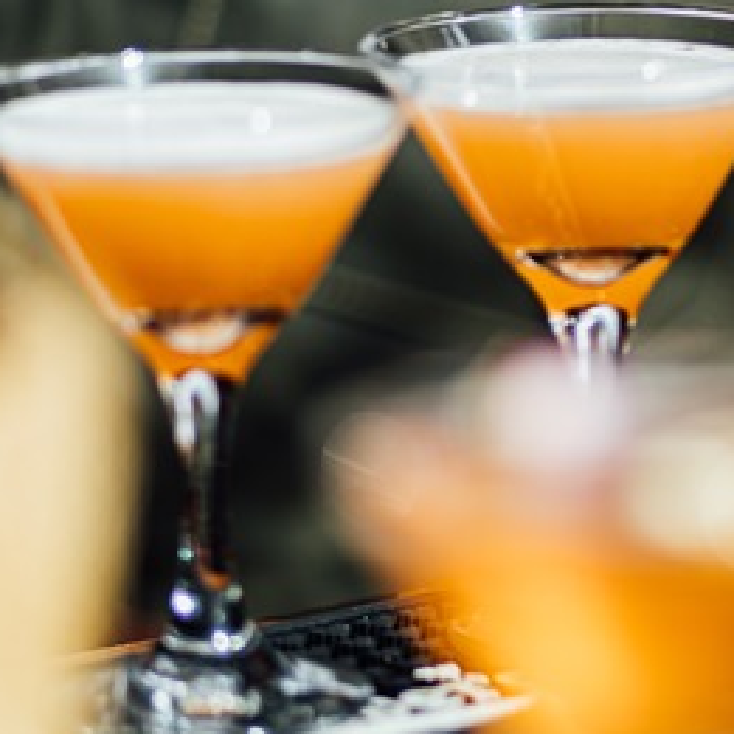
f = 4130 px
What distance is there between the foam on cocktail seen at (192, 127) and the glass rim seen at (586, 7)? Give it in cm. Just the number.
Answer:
12.2
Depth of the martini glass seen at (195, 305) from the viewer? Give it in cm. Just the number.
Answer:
93.5
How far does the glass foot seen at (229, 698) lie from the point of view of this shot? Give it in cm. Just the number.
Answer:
92.9
